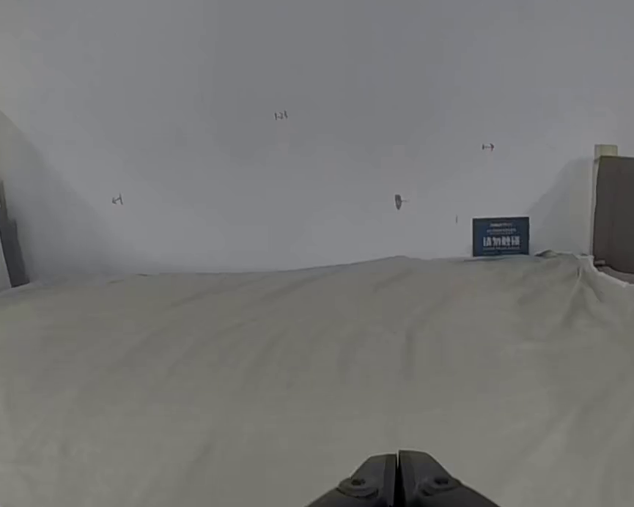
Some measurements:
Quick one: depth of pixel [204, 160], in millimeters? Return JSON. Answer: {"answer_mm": 1311}
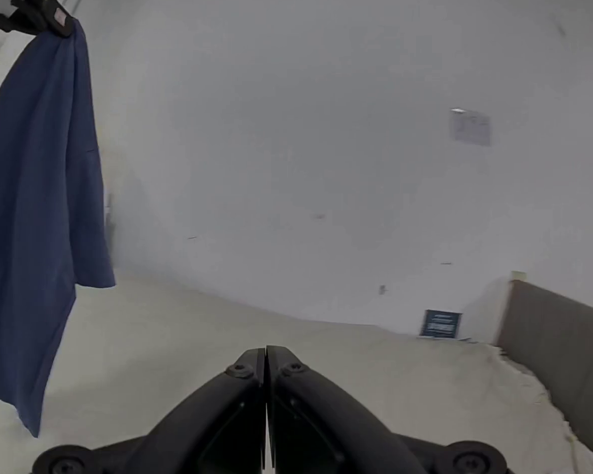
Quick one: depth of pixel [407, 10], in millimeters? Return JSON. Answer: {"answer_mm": 1140}
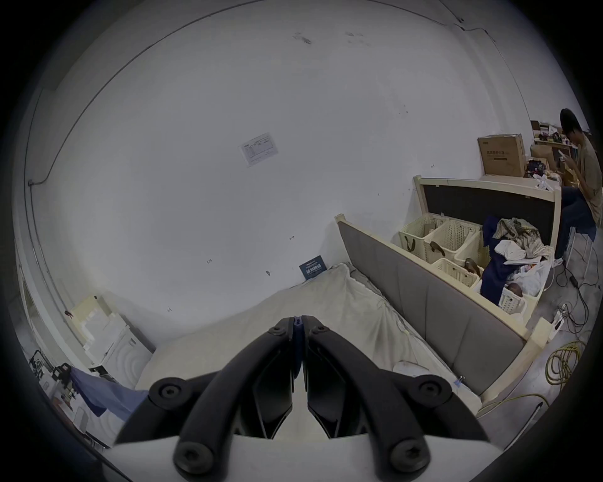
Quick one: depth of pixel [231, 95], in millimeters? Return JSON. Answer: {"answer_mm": 885}
